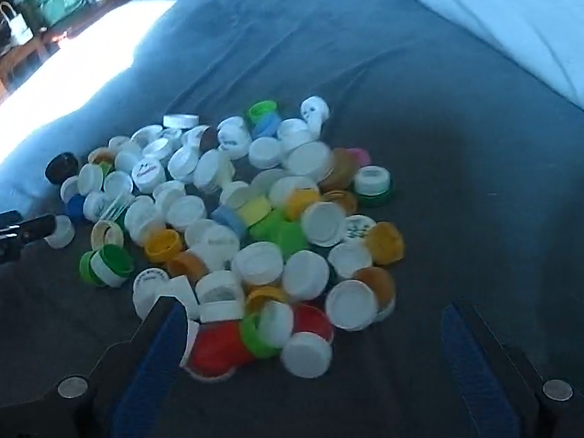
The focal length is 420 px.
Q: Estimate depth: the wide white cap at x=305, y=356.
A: About 237 millimeters from the camera.
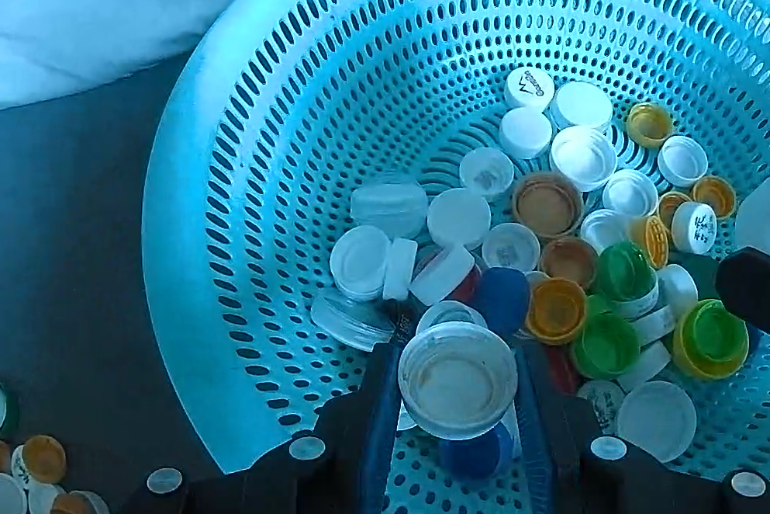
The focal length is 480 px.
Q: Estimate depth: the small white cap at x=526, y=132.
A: About 275 millimeters from the camera.
